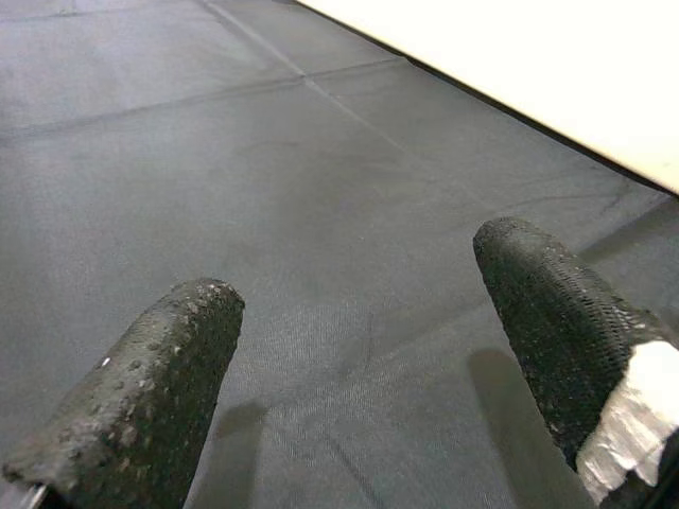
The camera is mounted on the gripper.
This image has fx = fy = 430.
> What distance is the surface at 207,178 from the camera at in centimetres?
22.0 cm
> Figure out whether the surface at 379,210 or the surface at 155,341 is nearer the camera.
the surface at 155,341
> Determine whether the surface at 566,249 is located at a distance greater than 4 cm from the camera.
yes
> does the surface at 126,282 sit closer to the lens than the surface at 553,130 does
yes
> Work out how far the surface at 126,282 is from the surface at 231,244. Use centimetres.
4.4 cm
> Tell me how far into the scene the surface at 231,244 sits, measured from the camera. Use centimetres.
18.6 cm
